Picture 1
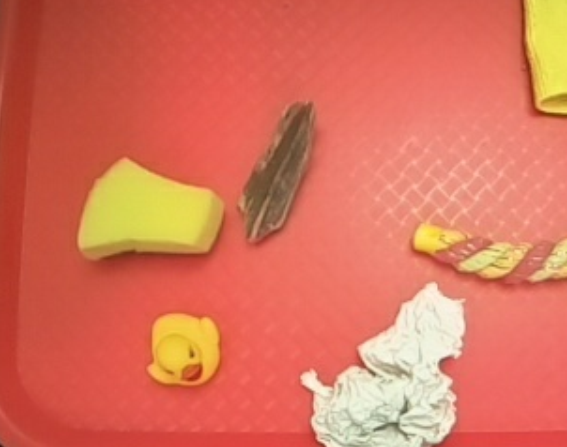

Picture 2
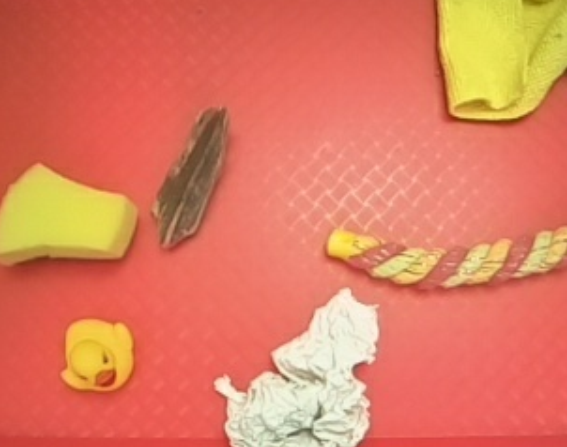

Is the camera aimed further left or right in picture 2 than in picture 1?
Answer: right
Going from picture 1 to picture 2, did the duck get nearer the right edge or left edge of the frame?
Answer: left edge
